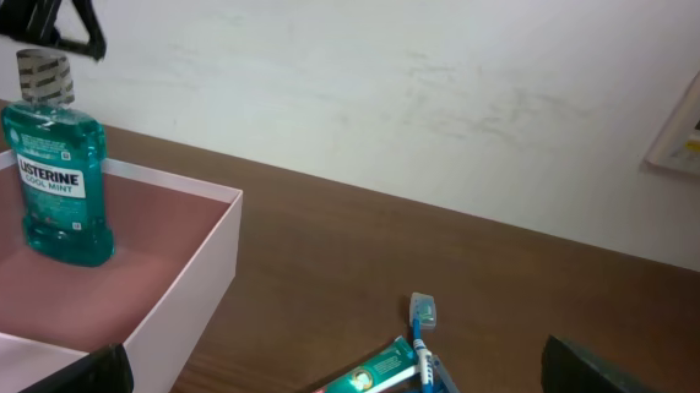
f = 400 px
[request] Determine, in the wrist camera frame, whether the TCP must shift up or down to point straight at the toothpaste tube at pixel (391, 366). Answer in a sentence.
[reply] For pointing at the toothpaste tube, the required shift in the wrist image is down.
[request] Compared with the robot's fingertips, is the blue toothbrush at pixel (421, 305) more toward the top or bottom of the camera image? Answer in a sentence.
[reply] The blue toothbrush at pixel (421, 305) is nearer the top of the camera image than the robot's fingertips.
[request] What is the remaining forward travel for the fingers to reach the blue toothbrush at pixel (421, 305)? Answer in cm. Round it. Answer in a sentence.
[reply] Counting only the direction the gripper points, the blue toothbrush at pixel (421, 305) is ahead of the jaw tips by 24 centimeters.
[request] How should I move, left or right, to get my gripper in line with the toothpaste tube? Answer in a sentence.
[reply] With the gripper as reference, the toothpaste tube sits to the right.
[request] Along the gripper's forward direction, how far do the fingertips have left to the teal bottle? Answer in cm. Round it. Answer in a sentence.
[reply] The forward distance from the fingertips along the gripper's pointing direction to the teal bottle is 22 centimeters.
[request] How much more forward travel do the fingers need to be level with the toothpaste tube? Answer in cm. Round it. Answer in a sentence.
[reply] Depth-wise, along the approach, the toothpaste tube lies in front of the fingers by 16 centimeters.
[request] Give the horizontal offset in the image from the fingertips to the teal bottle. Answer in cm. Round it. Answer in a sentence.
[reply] The off-center distance of the teal bottle from the gripper centerline is 20 centimeters to the left.
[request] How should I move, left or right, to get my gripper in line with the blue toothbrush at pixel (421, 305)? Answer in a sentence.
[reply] Aligning the TCP with the blue toothbrush at pixel (421, 305) requires a shift to the right.
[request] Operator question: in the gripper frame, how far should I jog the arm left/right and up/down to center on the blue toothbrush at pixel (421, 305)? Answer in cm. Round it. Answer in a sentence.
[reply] To center the blue toothbrush at pixel (421, 305) on the tool axis, the gripper moves 9 centimeters to the right and 16 centimeters down.
